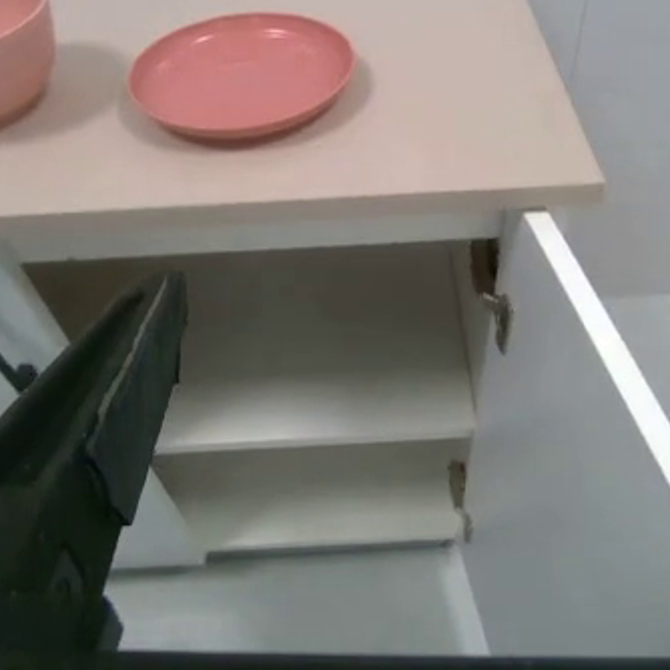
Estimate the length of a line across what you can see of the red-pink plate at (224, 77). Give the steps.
True span ≈ 16.8 cm
Edges: (131, 77), (350, 77)
Apparent span = 350 - 131 = 219 px
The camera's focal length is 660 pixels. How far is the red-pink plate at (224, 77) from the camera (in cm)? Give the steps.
Distance from the camera = focal length · true span / apparent span = 660 · 16.8 / 219 = 50.6 cm
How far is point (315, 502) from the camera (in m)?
0.96
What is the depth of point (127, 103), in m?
0.51
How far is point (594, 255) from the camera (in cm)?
135.1
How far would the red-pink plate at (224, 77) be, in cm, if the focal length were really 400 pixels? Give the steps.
Distance from the camera = focal length · true span / apparent span = 400 · 16.8 / 219 = 30.7 cm
